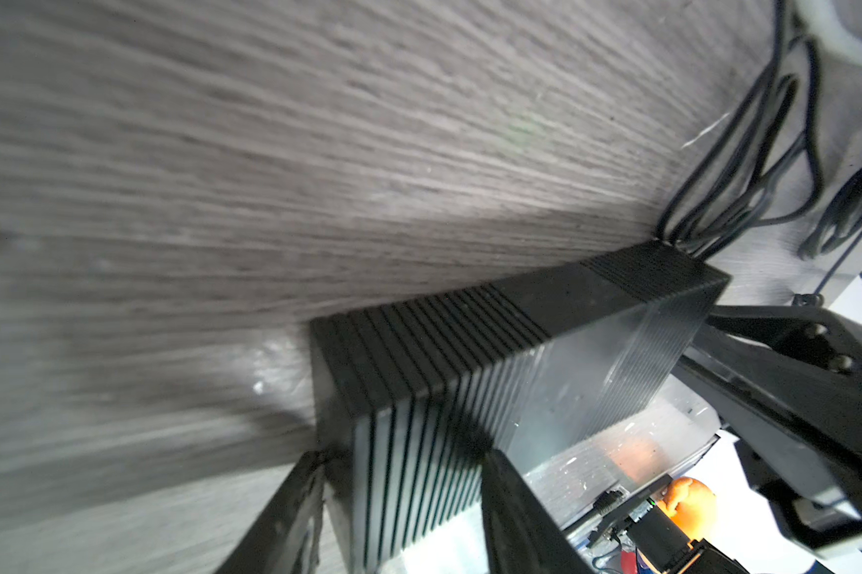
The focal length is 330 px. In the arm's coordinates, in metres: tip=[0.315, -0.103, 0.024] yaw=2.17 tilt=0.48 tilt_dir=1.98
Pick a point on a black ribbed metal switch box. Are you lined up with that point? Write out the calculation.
Black ribbed metal switch box: pixel (511, 364)
Going straight down, the gripper lands at: (397, 474)
Gap right in the image: about 0.025 m
Gap up in the image: about 0.038 m
Image right, in the arm's axes = (cos(yaw), sin(yaw)) = (cos(2.17), sin(2.17)) = (-0.564, 0.826)
Image up, in the arm's axes = (-sin(yaw), cos(yaw)) = (-0.826, -0.564)
Move = gap right * image right + gap up * image up = 0.025 * (-0.564, 0.826) + 0.038 * (-0.826, -0.564) = (-0.045, -0.001) m
Goal = tip + move = (0.315, -0.103) + (-0.045, -0.001) = (0.270, -0.104) m
Distance to move = sqrt((-0.045)^2 + (-0.001)^2) = 0.045 m
Lined up (within 0.02 m)? 0.045 >= 0.02, so no
